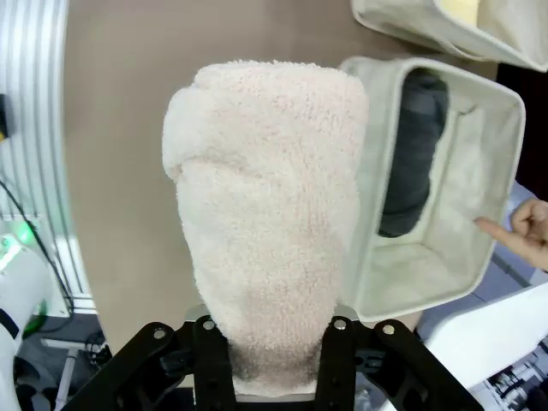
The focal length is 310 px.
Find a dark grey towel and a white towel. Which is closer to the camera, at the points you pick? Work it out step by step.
Dark grey towel: pixel (425, 98), depth ~ 26.6 cm
White towel: pixel (263, 137), depth ~ 8.7 cm
Depths: 8.7 < 26.6
Answer: white towel
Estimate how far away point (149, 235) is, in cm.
36.2
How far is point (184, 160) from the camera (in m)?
0.10
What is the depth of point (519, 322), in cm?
78.5
